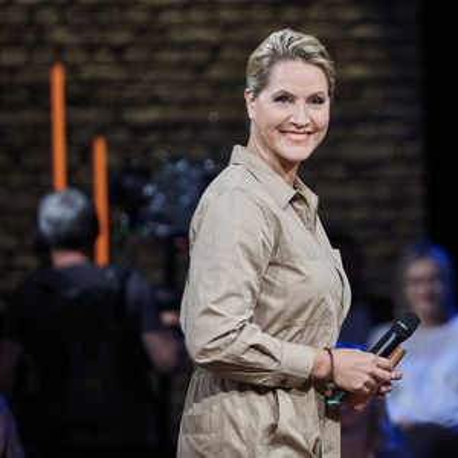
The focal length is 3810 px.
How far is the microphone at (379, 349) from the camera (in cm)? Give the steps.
Edges: (416, 314), (327, 405)
Actual size parallel to the image plane ≈ 23.3 cm
Size in pixels = √((416 − 327)² + (405 − 314)²) = 127 px
Distance from the camera = focal length × actual size / size in pixels = 3810 × 23.3 / 127 = 699.0 cm
